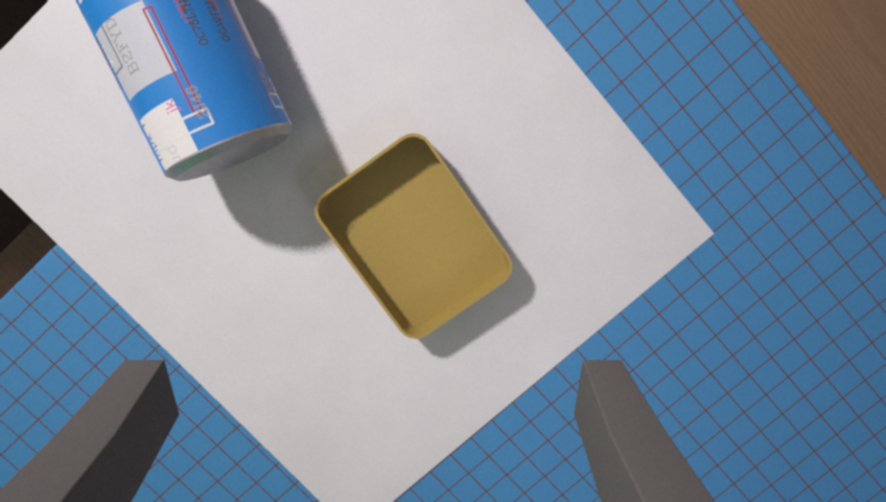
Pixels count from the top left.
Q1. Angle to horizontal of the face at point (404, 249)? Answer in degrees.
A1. about 0°

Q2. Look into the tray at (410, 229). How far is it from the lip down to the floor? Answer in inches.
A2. about 0.9 inches

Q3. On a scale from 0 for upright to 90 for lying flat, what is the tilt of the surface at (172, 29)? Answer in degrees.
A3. about 72°

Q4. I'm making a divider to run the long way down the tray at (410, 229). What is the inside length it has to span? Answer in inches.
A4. about 4.1 inches

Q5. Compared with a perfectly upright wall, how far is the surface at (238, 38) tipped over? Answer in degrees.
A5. about 19°

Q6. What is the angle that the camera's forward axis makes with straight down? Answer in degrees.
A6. about 9°

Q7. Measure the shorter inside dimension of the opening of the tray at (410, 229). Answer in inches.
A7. about 3.1 inches

